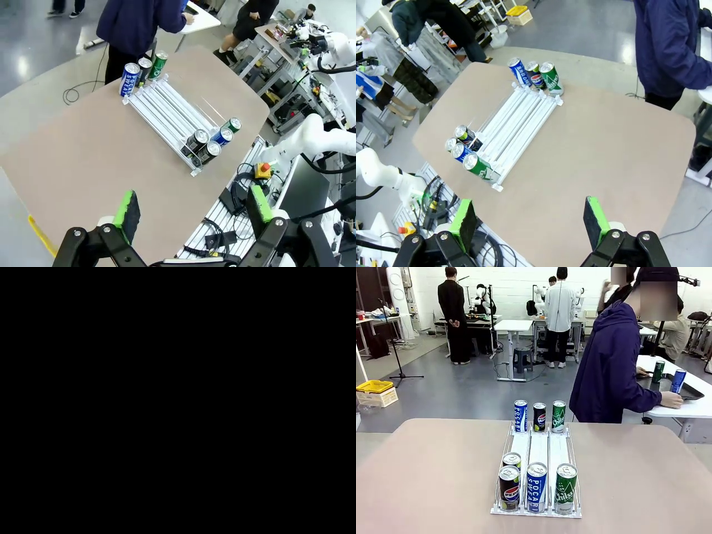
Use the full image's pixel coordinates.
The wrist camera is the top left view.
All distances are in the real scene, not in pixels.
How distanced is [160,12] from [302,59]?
88.96 inches

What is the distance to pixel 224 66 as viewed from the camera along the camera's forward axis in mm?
1122

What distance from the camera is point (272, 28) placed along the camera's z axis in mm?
2117

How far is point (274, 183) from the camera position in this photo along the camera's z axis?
3.355ft

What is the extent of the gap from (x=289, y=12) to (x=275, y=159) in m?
3.486

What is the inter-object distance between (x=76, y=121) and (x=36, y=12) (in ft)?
8.930

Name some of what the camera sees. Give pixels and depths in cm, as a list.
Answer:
- red stop button [265, 167]: 92.7 cm

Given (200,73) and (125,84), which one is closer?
(125,84)

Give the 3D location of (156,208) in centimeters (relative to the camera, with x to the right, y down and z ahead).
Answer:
(-6.6, 22.2, 59.3)

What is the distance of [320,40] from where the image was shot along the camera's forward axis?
0.645 m

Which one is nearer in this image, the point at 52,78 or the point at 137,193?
the point at 137,193

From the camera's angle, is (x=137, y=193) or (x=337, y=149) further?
(x=337, y=149)

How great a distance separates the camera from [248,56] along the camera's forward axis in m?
2.547

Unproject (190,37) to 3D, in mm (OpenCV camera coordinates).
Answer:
(192, -1508, 2812)

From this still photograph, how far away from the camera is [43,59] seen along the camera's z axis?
1.676m

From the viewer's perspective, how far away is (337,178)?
2.867 meters

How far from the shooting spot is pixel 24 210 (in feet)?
3.591

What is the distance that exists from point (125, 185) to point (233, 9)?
3976 millimetres
